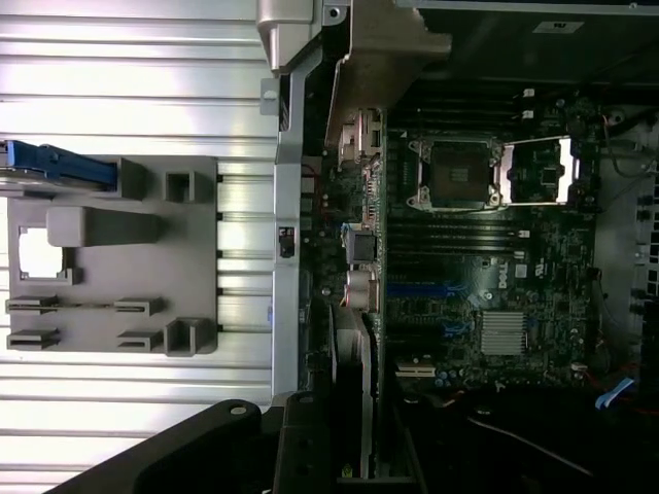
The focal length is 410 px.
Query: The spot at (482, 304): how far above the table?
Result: Approximately 0.6 in
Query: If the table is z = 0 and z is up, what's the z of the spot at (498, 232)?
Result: Approximately 0.7 in
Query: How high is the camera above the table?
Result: Approximately 16.8 in
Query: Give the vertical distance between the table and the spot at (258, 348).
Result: Approximately 0.0 in
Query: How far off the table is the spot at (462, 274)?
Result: Approximately 0.6 in
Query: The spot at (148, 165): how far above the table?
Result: Approximately 0.0 in
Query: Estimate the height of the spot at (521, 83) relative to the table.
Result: Approximately 0.8 in
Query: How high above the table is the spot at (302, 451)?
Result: Approximately 13.6 in
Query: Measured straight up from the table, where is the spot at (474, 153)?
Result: Approximately 0.7 in
